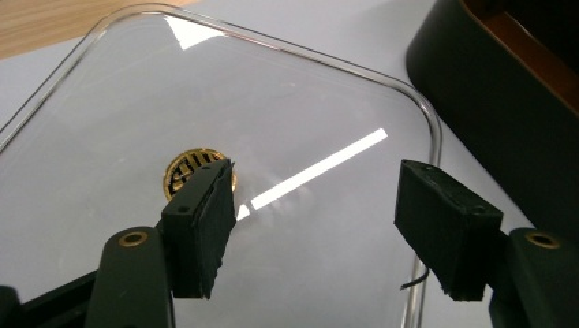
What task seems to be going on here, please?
The open gripper seems to be reaching toward the clear plastic item, perhaps to handle it.

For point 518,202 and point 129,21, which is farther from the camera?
Point 129,21.

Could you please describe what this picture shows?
Two dark gripper fingers are held over a clear, rounded-corner plastic surface with a round gold slotted piece on it, and a dark container stands at the upper right.

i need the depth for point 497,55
159 mm.

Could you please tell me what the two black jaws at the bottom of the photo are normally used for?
Gripping and holding objects

